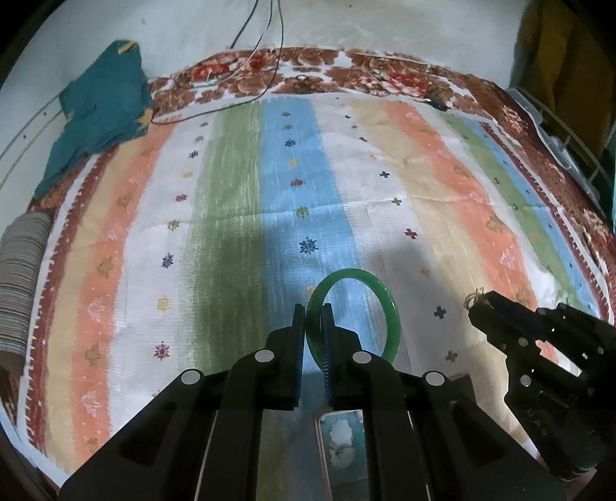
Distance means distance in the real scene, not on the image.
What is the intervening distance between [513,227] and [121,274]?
2.196ft

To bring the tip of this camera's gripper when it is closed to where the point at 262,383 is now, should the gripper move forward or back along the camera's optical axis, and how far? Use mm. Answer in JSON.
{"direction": "back", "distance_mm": 62}

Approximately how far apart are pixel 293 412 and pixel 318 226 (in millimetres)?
225

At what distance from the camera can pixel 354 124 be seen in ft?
1.492

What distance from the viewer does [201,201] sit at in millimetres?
326

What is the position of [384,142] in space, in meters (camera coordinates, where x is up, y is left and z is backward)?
(0.227, -0.147, -0.424)

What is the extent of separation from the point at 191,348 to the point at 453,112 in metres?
0.895

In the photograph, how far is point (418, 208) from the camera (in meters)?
0.330

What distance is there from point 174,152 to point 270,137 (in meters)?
0.203

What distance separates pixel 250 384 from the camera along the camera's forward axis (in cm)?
6.3

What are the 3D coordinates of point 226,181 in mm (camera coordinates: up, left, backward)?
(116, 137, -349)

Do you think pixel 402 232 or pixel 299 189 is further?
pixel 299 189

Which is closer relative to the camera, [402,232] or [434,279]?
[434,279]

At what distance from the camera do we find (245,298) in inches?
10.04

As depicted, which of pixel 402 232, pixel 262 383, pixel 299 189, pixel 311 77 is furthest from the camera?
pixel 311 77

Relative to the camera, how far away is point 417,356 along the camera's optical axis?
8.95 inches

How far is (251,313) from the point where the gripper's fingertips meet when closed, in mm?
136

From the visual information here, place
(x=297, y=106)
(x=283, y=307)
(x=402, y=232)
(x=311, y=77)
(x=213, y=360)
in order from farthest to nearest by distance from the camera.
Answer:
1. (x=311, y=77)
2. (x=297, y=106)
3. (x=402, y=232)
4. (x=283, y=307)
5. (x=213, y=360)

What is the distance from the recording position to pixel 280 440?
175mm

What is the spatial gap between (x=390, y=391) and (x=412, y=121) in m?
0.613

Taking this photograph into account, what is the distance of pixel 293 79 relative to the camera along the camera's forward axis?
1.867 feet

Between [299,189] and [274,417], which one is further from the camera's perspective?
[299,189]

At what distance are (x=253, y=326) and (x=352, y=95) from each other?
2.049 ft

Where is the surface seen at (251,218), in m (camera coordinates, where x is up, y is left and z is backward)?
(0.049, 0.083, -0.314)

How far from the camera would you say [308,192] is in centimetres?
34.1

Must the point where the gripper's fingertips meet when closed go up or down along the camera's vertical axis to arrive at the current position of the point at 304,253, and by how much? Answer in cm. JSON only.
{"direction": "up", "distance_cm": 3.7}

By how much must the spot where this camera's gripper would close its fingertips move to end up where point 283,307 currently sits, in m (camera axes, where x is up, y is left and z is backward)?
(-0.023, 0.032, -0.124)
